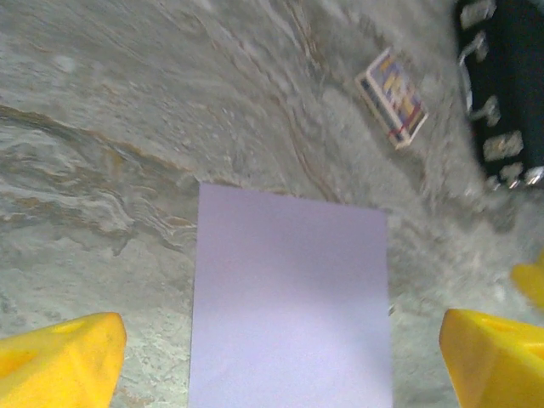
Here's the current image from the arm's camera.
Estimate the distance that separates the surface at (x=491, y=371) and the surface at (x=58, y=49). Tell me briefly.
Roughly 250 mm in a straight line.

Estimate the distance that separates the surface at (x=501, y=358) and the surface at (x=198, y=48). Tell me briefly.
Roughly 254 mm in a straight line.

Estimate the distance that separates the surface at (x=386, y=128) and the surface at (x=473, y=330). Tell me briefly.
Roughly 309 mm in a straight line.

